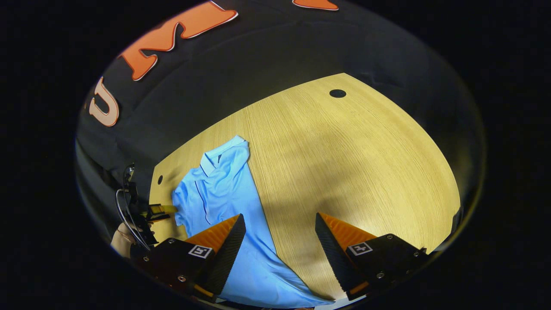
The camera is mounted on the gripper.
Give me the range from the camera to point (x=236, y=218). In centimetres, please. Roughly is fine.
13 cm, roughly.
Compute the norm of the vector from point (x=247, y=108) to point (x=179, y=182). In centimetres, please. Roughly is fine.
Best guess: 41 cm.
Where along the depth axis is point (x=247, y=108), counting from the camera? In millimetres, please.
It's about 491 mm away.
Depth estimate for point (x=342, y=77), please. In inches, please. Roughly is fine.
Close to 16 in.
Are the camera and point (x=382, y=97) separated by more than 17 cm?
yes
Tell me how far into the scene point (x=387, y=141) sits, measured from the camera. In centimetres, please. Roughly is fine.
23 cm or so.
